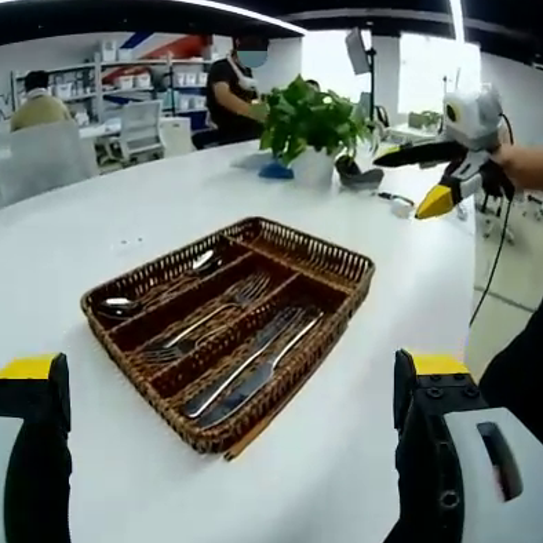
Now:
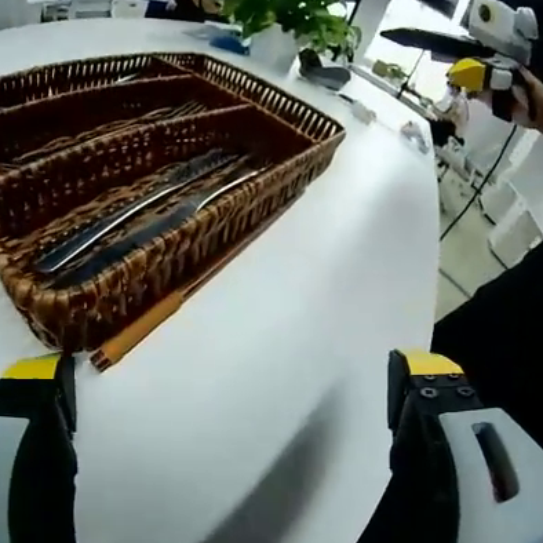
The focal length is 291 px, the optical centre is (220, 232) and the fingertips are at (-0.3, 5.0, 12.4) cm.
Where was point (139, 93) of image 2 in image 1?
[219, 278]
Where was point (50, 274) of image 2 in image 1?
[197, 418]
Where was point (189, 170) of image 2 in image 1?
[265, 336]
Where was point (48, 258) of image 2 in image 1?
[190, 407]
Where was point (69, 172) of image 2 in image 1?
[194, 360]
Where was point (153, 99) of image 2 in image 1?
[230, 278]
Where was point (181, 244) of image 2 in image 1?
[267, 394]
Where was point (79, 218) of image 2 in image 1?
[203, 381]
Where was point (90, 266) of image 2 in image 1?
[218, 411]
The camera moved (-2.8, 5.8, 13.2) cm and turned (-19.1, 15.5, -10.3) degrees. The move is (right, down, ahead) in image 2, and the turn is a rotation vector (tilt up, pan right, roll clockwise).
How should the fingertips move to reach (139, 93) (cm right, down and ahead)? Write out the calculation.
In image 1: (219, 278)
Lens distortion: too large to triangulate
Depth ~ 25.7 cm
Right of the camera ~ -8.0 cm
Down from the camera ~ -13.9 cm
From the fingertips = (right, down, depth) - fingertips = (-8.0, -13.9, 25.7) - (-0.3, 5.0, 12.4) = (-7.7, -18.9, 13.3) cm
Is that point where the fingertips would close? no
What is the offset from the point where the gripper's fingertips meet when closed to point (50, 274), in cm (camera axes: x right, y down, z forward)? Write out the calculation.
In image 1: (197, 418)
Lens distortion: too large to triangulate
Depth ~ 13.5 cm
Right of the camera ~ -9.1 cm
Down from the camera ~ 2.2 cm
From the fingertips = (right, down, depth) - fingertips = (-9.1, 2.2, 13.5) - (-0.3, 5.0, 12.4) = (-8.8, -2.8, 1.1) cm
Is that point where the fingertips would close? no
